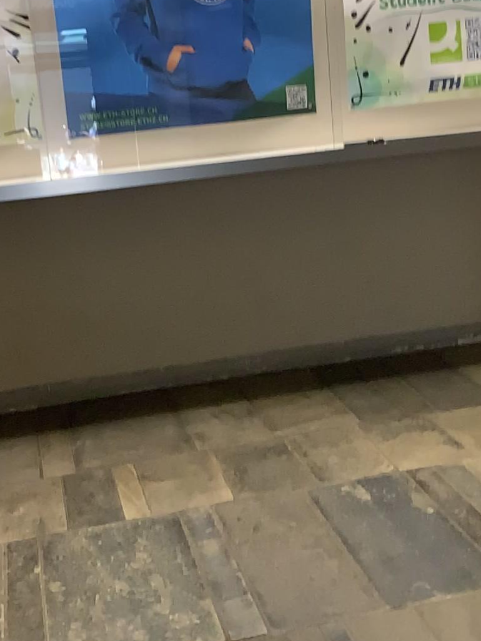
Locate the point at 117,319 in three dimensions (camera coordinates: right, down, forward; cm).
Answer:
(-42, 0, 339)

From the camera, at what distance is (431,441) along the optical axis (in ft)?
9.42

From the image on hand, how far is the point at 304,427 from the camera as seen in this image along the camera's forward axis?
3.05m

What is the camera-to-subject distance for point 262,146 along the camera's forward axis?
3.27m

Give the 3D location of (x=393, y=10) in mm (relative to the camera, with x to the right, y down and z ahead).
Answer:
(517, -1039, 3286)

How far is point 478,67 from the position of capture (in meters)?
3.41

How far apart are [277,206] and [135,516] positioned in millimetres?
1269

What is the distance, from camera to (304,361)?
355 cm

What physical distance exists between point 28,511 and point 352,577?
2.95ft

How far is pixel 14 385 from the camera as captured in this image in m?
3.36

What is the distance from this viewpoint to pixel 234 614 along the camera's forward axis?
214 cm

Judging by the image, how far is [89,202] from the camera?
10.7ft

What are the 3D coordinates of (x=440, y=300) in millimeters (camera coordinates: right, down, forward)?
(725, -73, 3651)

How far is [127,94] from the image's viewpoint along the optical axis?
3.15m
